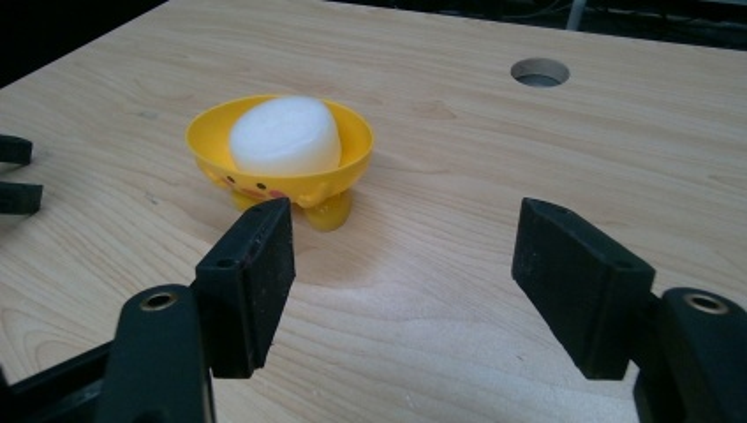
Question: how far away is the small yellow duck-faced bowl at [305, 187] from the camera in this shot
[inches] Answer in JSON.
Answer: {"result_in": 8}

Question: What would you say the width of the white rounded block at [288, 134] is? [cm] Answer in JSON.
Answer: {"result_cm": 6}

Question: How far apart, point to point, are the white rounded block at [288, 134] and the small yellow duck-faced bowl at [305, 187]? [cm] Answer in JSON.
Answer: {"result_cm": 3}

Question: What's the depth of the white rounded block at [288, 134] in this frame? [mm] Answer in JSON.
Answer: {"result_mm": 216}

